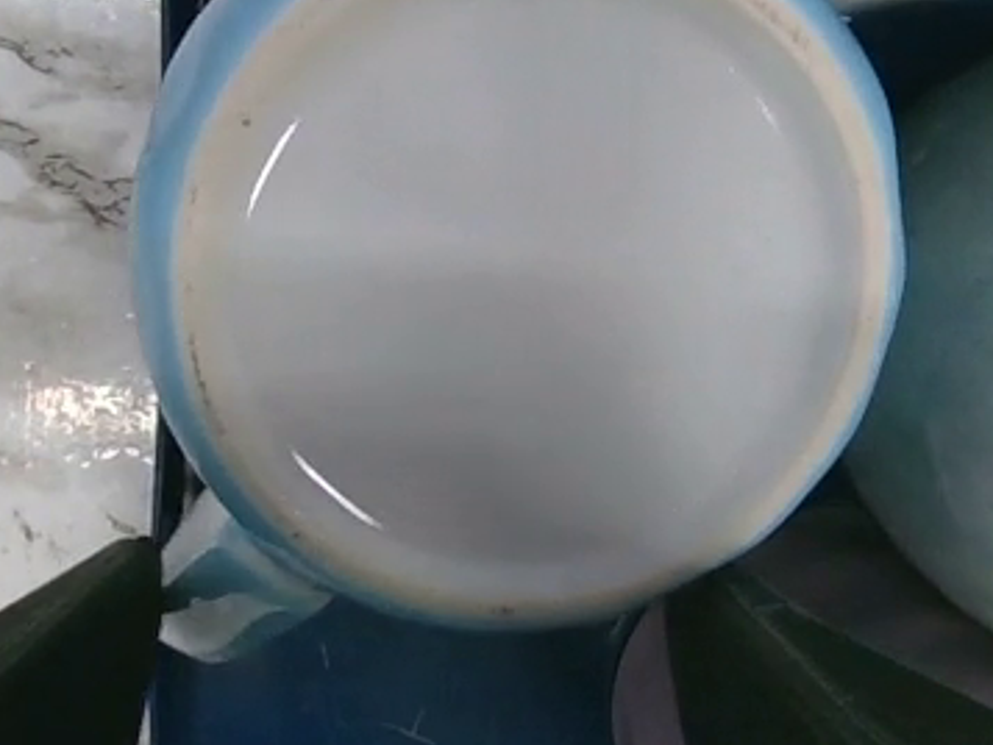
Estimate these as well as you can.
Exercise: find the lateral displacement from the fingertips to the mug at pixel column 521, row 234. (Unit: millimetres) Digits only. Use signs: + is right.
12
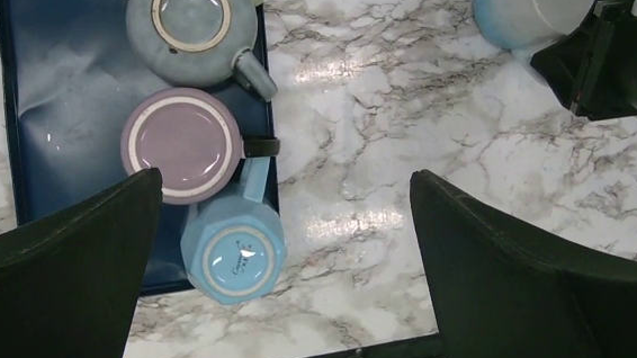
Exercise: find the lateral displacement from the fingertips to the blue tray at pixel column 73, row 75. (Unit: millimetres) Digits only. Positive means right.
-187
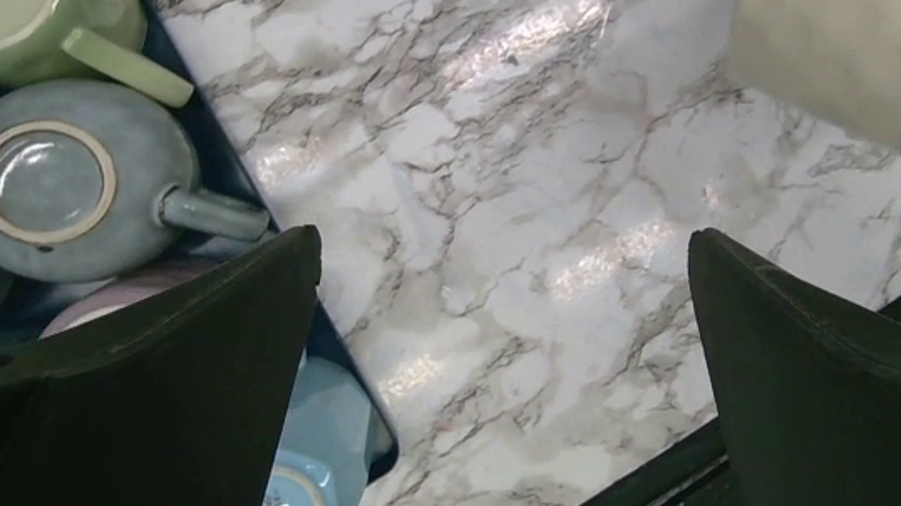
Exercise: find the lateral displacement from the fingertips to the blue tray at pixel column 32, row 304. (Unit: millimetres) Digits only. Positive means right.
-262
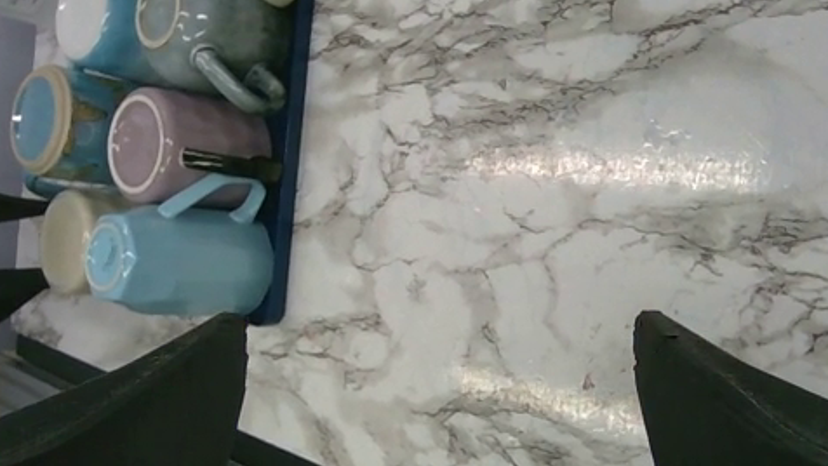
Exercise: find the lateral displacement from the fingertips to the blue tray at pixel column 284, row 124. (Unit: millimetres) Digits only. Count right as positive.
-127
